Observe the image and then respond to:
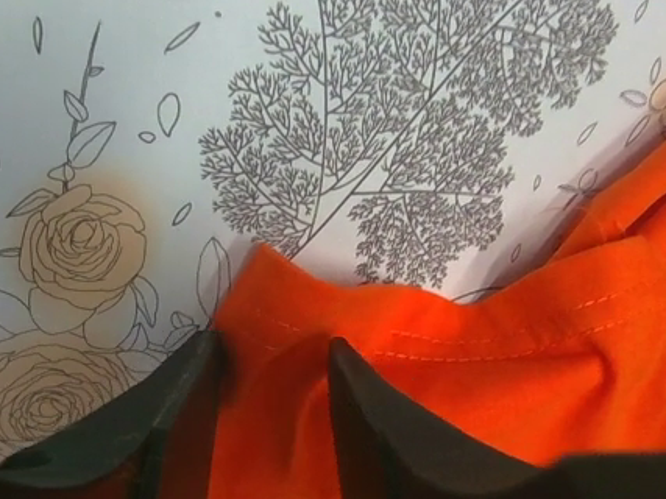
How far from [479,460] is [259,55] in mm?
90

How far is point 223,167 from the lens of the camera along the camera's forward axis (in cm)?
13.3

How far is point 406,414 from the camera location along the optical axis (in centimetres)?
9.5

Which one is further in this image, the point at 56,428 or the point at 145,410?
the point at 56,428

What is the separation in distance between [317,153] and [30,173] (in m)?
0.062

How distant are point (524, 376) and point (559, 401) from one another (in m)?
0.012

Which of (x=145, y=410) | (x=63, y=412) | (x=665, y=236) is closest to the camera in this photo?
(x=145, y=410)

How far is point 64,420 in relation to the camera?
13.9 cm

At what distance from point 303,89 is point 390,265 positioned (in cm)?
5.4

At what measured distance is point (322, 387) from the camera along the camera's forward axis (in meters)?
0.151

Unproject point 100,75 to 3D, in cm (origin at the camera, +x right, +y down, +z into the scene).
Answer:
(-4.5, -3.3, 11.4)

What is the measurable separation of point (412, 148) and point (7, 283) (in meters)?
0.098

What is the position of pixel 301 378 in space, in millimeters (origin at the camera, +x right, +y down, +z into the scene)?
(-8, 32, 150)

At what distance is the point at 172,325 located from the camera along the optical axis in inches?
5.60

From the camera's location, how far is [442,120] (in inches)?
6.10

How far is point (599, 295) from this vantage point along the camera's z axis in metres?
0.162

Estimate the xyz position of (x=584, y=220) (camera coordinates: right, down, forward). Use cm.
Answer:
(7.0, -0.8, 17.9)

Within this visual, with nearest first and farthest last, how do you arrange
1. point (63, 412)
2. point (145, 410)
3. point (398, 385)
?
point (145, 410), point (63, 412), point (398, 385)

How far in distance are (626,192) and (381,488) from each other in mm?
132

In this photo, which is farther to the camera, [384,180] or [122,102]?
[384,180]

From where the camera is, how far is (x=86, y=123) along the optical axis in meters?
0.116

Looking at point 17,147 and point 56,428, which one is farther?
point 56,428

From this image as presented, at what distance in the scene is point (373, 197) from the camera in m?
0.154
